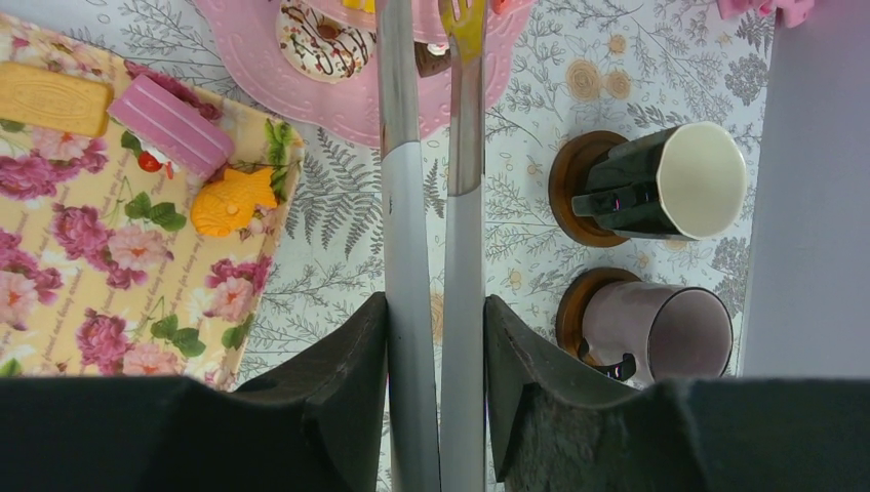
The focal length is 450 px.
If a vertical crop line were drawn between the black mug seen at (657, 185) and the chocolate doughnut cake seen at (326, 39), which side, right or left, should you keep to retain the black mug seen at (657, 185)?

right

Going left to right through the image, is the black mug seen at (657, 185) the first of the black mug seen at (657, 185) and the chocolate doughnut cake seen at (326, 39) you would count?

no

